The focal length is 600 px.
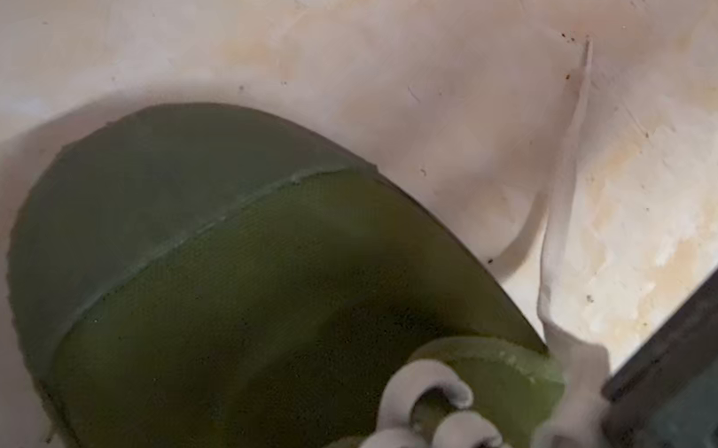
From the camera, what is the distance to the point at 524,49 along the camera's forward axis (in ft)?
0.850

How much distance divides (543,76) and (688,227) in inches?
3.73

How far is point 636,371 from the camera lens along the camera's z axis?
9.7cm

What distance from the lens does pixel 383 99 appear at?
23.5 centimetres

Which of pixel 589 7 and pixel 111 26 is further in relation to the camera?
pixel 589 7

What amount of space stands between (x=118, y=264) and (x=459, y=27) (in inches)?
6.33

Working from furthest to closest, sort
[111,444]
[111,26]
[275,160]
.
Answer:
[111,26] > [275,160] > [111,444]

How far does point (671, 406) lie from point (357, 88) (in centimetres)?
17.1

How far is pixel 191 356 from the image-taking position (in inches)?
6.24

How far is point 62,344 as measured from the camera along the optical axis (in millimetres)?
157

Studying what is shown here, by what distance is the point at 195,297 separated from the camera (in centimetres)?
16.2

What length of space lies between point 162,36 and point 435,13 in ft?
0.342

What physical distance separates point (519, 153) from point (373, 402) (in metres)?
0.121

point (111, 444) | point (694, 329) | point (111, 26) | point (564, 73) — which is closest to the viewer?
point (694, 329)

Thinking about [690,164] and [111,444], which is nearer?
[111,444]

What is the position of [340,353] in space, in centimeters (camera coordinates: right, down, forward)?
(-0.2, 3.0, 16.7)

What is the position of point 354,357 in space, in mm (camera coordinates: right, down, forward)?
(1, 32, 168)

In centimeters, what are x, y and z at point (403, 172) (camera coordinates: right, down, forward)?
(1.8, -1.9, 22.8)

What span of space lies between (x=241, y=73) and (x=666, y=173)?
0.188m

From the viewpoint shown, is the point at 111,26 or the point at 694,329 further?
the point at 111,26

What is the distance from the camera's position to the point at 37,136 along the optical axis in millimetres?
206

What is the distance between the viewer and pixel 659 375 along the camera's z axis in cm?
9.3

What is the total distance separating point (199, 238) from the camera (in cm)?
16.6
